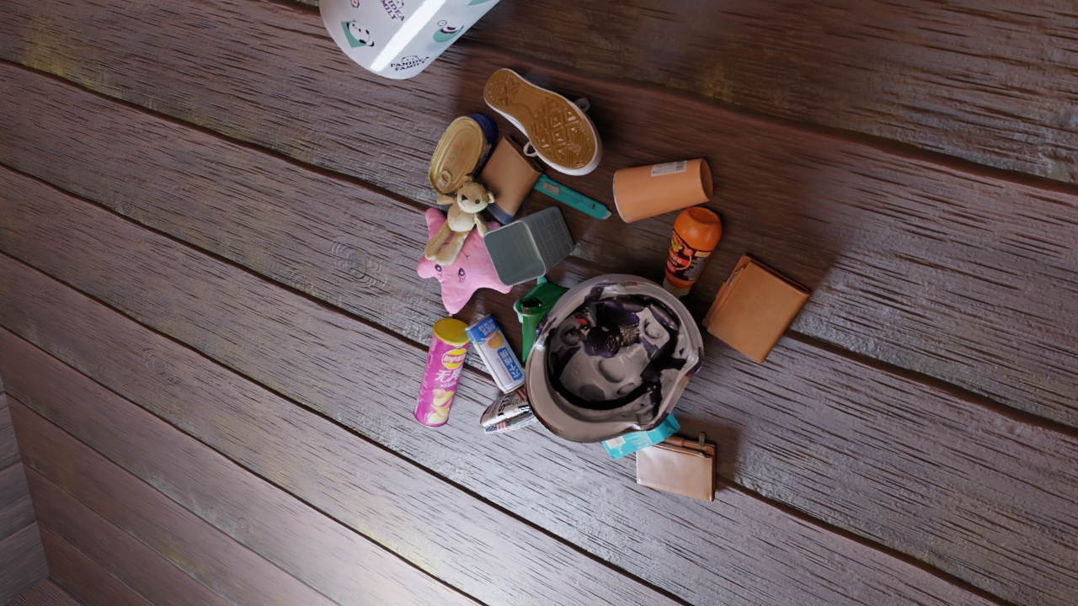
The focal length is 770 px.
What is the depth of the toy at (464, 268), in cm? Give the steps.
Edges: (425, 211), (510, 291)
True span across the line of sight: about 19.6 cm
Span in the image = sqrt((510 - 425)^2 + (291 - 211)^2) = 117 px
Depth = focal length * true span / span in the image = 770 * 19.6 / 117 = 129.0 cm
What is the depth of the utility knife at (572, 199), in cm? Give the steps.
Edges: (537, 180), (610, 216)
True span across the line of sight: about 12.6 cm
Span in the image = sqrt((610 - 537)^2 + (216 - 180)^2) = 81 px
Depth = focal length * true span / span in the image = 770 * 12.6 / 81 = 119.8 cm
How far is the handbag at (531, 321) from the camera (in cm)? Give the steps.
Edges: (567, 287), (522, 362)
True span across the line of sight: about 13.6 cm
Span in the image = sqrt((567 - 522)^2 + (362 - 287)^2) = 87 px
Depth = focal length * true span / span in the image = 770 * 13.6 / 87 = 120.4 cm
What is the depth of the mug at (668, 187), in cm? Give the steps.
Edges: (613, 198), (711, 173)
True span across the line of sight: about 14.1 cm
Span in the image = sqrt((711 - 613)^2 + (198 - 173)^2) = 101 px
Depth = focal length * true span / span in the image = 770 * 14.1 / 101 = 107.5 cm
